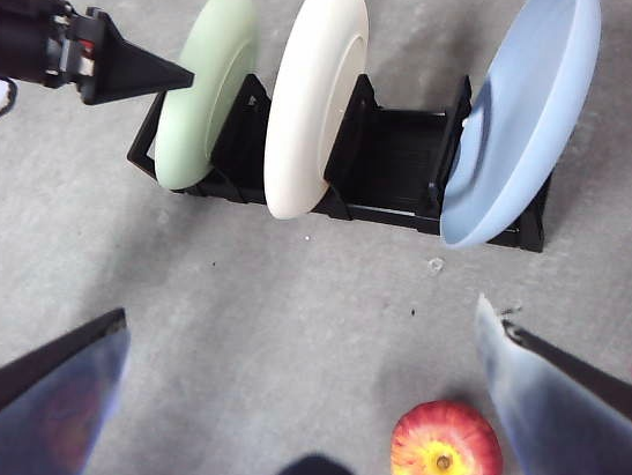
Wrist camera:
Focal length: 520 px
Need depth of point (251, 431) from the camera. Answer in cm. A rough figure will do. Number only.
45
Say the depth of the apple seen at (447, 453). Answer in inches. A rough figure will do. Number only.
13
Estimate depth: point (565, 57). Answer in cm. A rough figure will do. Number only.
27
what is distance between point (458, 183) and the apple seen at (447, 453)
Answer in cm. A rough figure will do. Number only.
21
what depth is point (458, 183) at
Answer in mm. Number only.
440
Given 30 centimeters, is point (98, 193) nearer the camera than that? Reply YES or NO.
NO
